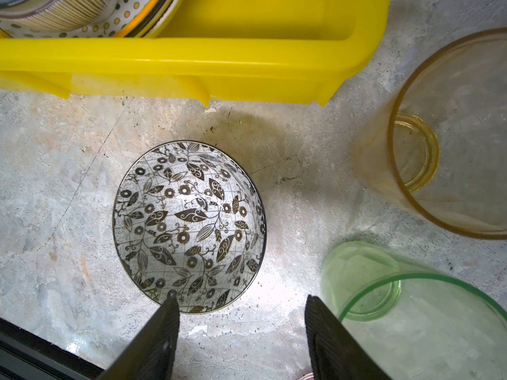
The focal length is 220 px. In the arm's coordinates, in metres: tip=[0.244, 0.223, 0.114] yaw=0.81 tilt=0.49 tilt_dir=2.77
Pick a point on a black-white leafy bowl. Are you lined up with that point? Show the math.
Black-white leafy bowl: at (189, 226)
Spot straight below the gripper: (254, 263)
Error right in the image ≈ -0.068 m
Error up in the image ≈ 0.012 m
Image right, in the arm's axes = (cos(yaw), sin(yaw)) = (cos(0.81), sin(0.81)) = (0.689, 0.724)
Image up, in the arm's axes = (-sin(yaw), cos(yaw)) = (-0.724, 0.689)
Move = error right · image right + error up · image up = -0.068 · (0.689, 0.724) + 0.012 · (-0.724, 0.689) = (-0.056, -0.041) m
New position = tip + move = (0.244, 0.223) + (-0.056, -0.041) = (0.188, 0.182) m
Length of the move = √((-0.056)² + (-0.041)²) = 0.069 m
Lined up (within 0.02 m)? 0.069 ≥ 0.02, so no
